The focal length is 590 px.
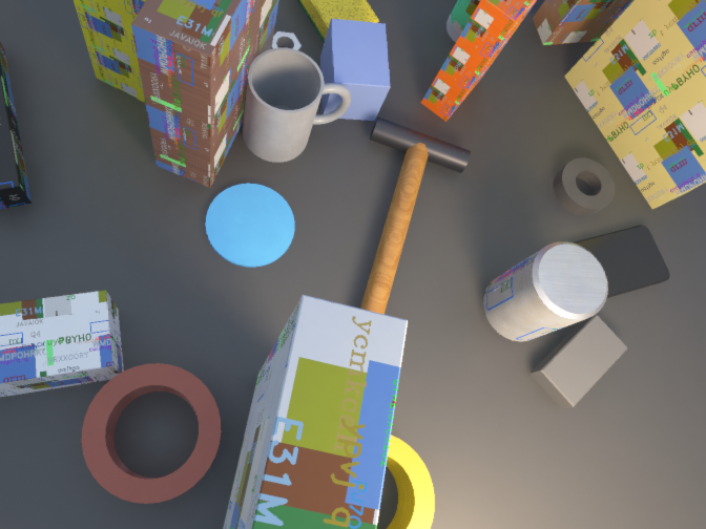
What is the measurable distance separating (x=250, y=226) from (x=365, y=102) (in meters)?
0.186

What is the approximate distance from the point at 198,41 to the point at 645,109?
0.513 meters

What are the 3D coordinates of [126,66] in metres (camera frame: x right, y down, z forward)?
(-0.227, -0.198, 0.580)

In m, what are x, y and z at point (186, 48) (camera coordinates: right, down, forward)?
(-0.119, -0.154, 0.417)

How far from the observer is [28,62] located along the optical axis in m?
0.614

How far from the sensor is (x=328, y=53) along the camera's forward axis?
25.50 inches

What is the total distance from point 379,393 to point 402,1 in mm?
607

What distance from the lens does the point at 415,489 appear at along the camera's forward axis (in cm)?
52.1

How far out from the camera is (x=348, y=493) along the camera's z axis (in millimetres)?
275

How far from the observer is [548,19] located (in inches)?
29.91

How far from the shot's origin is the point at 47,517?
48.9 cm

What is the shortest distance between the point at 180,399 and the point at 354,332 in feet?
1.007

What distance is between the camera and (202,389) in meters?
0.505

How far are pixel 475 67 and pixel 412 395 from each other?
339 millimetres

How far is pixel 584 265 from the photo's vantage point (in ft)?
1.831

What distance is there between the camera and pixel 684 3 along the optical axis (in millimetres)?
605

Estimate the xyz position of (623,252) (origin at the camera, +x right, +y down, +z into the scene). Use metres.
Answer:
(0.305, -0.014, 0.696)

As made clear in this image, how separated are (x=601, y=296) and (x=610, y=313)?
142 mm
